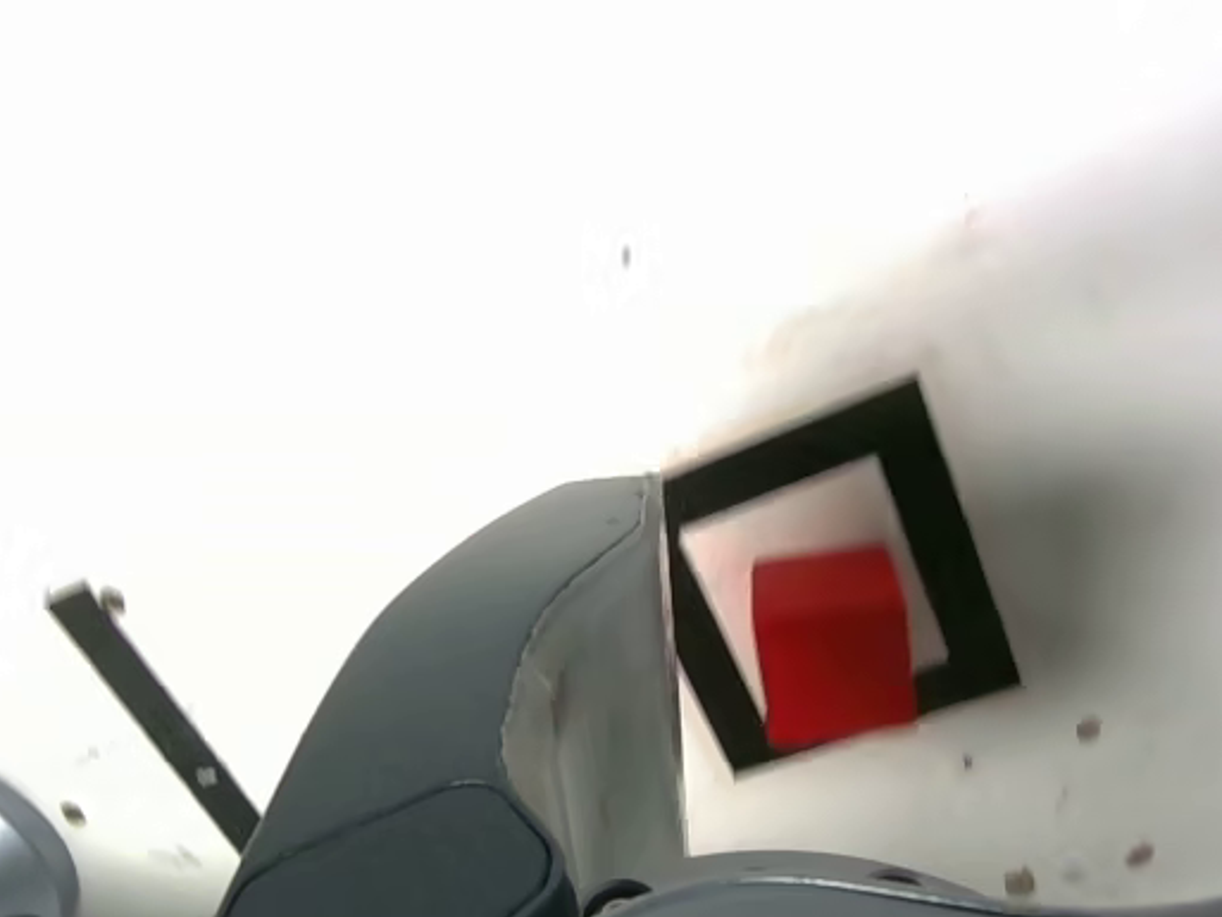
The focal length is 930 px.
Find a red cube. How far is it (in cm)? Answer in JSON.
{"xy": [827, 608], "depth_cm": 24.4}
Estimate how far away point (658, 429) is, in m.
0.27
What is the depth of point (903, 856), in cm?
32.0
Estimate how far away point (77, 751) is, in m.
0.34
